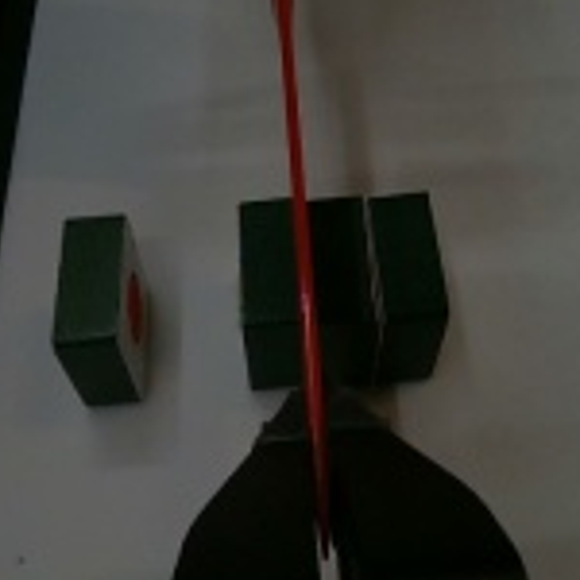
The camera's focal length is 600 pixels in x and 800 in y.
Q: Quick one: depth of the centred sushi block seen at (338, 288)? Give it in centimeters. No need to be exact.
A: About 17 cm
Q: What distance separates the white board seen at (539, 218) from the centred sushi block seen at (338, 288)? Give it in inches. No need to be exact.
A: About 4 in
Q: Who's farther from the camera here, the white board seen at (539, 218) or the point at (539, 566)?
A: The white board seen at (539, 218)
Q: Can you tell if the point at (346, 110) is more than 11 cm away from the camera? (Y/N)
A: Y
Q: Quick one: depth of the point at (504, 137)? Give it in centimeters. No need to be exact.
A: About 24 cm
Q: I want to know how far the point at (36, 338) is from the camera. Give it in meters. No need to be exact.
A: About 0.21 m
